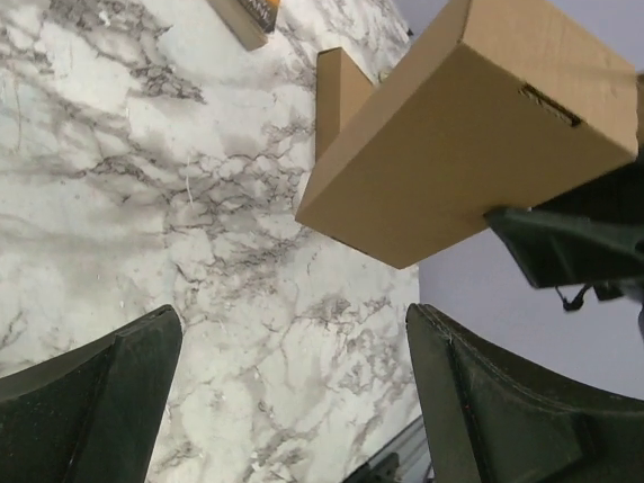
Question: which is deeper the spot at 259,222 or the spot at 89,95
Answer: spot at 259,222

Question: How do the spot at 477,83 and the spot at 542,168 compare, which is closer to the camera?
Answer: spot at 477,83

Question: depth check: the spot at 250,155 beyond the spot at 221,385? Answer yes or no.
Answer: yes

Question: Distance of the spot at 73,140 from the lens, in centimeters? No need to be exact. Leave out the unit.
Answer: 25

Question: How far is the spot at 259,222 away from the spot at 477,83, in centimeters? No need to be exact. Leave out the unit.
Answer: 26

